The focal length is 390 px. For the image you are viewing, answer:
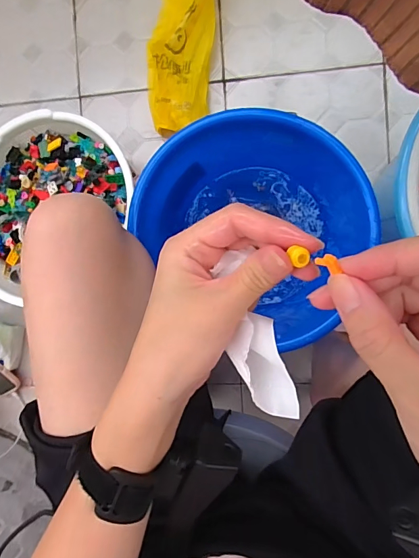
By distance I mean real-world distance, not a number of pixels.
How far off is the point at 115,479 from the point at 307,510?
24.5 cm

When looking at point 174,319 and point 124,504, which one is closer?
point 174,319

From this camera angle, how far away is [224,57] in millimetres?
753

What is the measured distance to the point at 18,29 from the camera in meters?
0.808

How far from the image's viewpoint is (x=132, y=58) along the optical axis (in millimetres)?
783

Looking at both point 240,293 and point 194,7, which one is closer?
point 240,293

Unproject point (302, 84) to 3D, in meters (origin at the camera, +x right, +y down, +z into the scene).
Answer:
(0.180, -0.378, 0.739)

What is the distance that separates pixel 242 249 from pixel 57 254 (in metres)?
0.206

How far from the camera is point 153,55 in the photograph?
2.411 ft

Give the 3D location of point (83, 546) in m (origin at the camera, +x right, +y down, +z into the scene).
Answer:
(-0.075, 0.158, 0.243)

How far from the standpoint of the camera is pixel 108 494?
23.9cm

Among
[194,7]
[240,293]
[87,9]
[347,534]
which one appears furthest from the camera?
[87,9]

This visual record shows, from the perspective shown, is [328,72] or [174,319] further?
[328,72]

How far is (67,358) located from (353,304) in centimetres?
28.3

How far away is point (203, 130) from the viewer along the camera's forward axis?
491mm

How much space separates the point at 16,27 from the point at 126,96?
29.6 cm

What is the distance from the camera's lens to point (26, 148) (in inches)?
24.66

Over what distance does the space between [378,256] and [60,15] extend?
2.977 feet

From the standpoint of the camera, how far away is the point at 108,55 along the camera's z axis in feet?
2.582

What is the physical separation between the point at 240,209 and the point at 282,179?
50.0 cm

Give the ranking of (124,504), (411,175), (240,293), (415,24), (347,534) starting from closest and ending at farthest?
(240,293) < (124,504) < (415,24) < (347,534) < (411,175)

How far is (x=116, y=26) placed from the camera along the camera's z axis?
0.779m

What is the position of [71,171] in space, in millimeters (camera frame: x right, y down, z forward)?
(-204, -160, 567)
